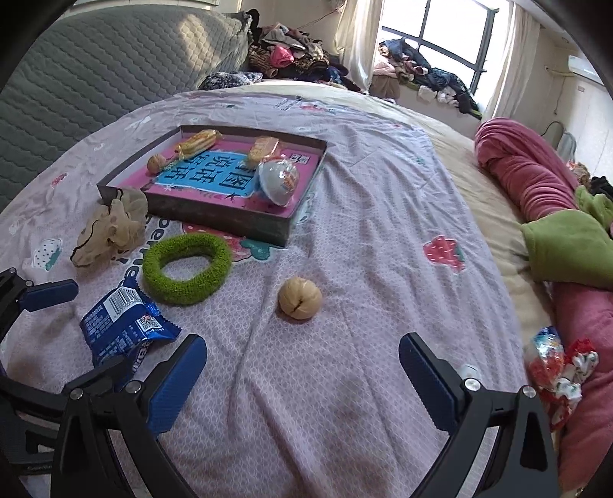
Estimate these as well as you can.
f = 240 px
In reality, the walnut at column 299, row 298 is 0.03m wide.
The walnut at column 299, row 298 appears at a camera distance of 0.17m.
